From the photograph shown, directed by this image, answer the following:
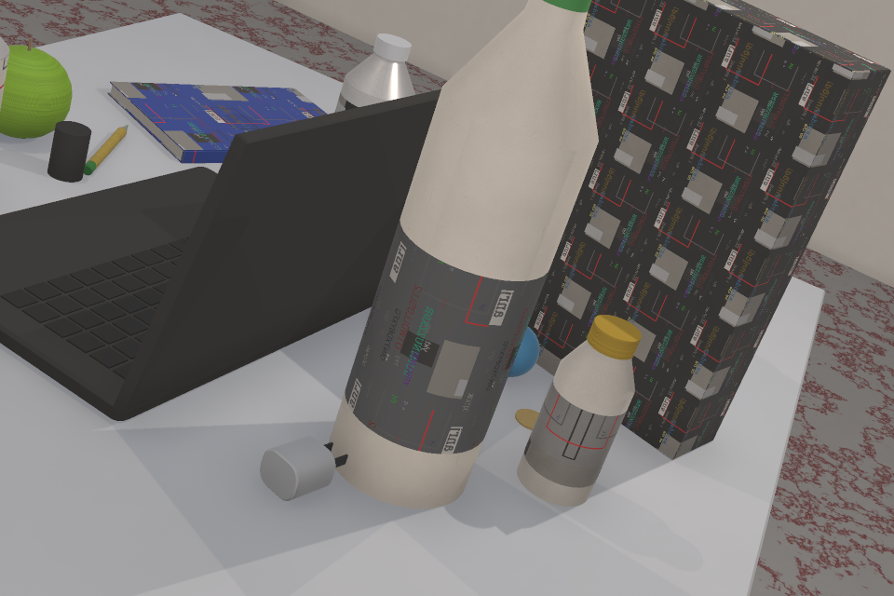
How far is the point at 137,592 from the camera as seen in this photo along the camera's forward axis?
610 millimetres

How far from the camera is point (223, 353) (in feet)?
2.537

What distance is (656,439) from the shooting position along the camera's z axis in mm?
883

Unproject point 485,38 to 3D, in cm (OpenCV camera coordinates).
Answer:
(13.6, -91.3, 446.7)

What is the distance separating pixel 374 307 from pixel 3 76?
0.345 metres

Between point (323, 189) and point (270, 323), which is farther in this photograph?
point (270, 323)

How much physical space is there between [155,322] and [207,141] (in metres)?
0.434

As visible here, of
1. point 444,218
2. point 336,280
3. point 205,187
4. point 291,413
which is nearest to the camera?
point 444,218

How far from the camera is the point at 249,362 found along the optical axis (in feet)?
2.678

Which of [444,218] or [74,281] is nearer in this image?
[444,218]

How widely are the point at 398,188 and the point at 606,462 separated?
0.230m

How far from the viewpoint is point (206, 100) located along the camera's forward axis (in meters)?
1.174

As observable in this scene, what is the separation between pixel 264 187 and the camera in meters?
0.670

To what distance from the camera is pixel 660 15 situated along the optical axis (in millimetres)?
831

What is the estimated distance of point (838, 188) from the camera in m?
4.073

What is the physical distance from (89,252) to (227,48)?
0.555 meters

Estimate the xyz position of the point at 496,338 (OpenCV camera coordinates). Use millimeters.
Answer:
(27, 22, 692)
